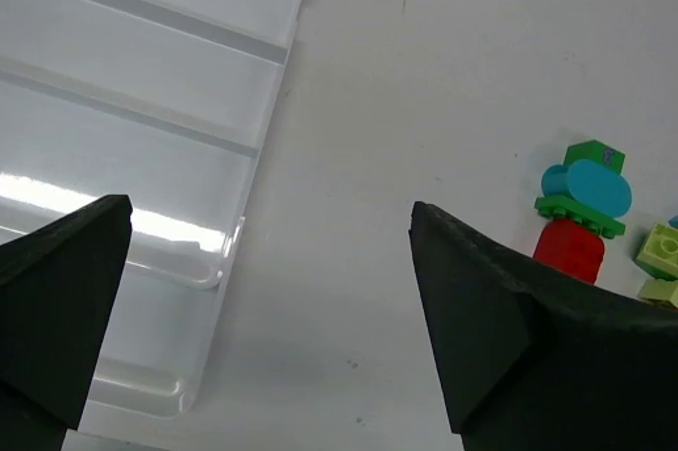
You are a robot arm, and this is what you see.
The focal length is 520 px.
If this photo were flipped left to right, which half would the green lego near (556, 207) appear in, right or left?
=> left
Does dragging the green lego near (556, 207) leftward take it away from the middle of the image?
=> no
